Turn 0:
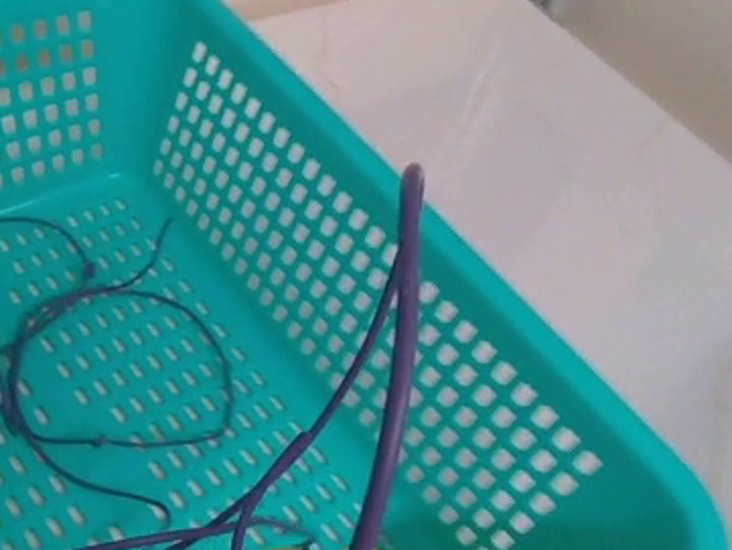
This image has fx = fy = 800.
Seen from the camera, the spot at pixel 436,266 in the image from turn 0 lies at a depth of 30cm.
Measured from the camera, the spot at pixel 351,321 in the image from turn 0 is 34cm away.
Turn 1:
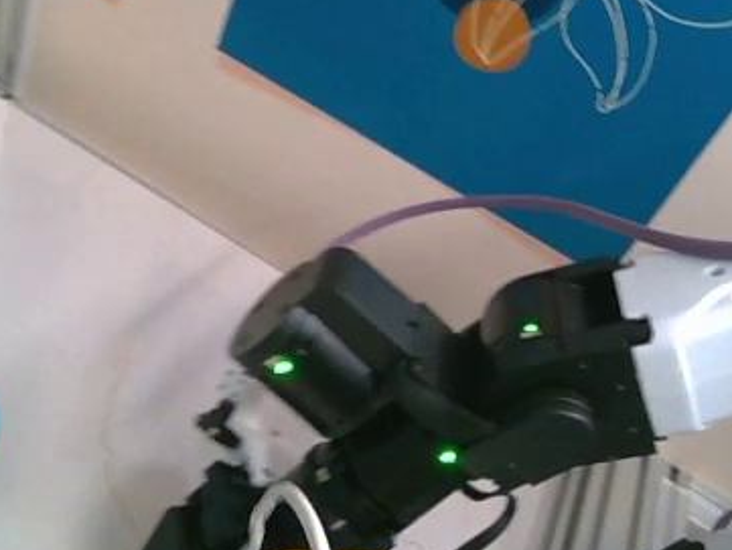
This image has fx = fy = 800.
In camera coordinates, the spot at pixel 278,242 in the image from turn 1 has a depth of 81cm.
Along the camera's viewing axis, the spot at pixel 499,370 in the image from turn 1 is 32cm out.
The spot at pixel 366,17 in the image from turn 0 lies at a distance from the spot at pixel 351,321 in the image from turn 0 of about 32cm.
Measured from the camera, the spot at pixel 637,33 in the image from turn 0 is 70cm away.
